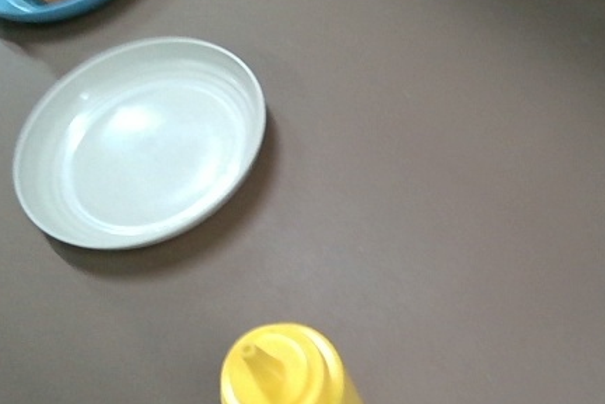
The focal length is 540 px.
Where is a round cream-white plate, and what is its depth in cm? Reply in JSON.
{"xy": [139, 143], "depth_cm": 43.7}
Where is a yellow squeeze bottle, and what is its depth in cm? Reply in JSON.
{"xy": [291, 401], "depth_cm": 18.5}
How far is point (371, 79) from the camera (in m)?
0.447
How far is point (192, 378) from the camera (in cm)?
35.2
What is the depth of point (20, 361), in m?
0.371
